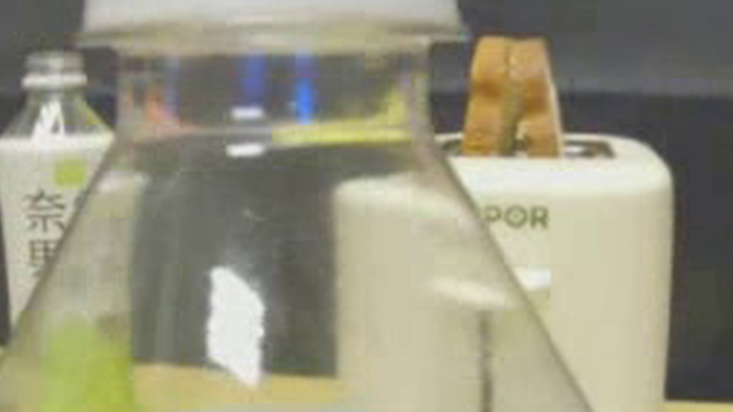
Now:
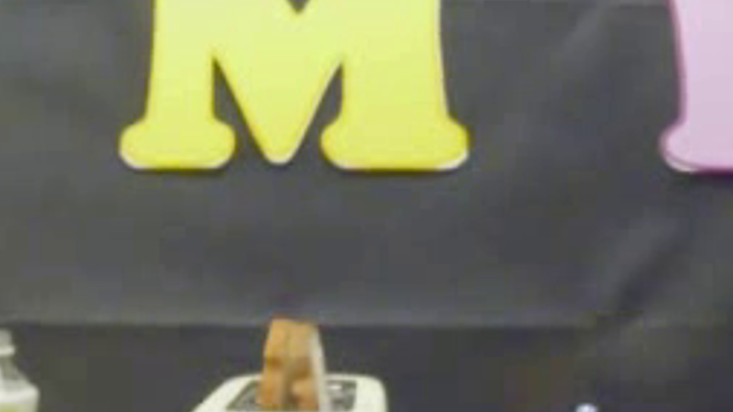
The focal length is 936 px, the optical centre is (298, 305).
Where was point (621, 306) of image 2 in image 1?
out of view
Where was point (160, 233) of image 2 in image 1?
out of view
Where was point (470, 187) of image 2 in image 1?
out of view
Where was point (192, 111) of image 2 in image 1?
out of view
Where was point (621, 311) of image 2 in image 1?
out of view
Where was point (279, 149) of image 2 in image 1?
out of view
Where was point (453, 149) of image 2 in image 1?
out of view
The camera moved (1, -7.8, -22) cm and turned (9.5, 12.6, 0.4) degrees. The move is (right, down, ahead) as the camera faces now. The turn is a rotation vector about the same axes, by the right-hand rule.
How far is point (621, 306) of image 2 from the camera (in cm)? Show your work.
Same point in image 1: out of view, so can't triangulate
Depth ≈ 84.2 cm
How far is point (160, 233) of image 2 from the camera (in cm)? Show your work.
Same point in image 1: out of view, so can't triangulate
Depth ≈ 85.8 cm
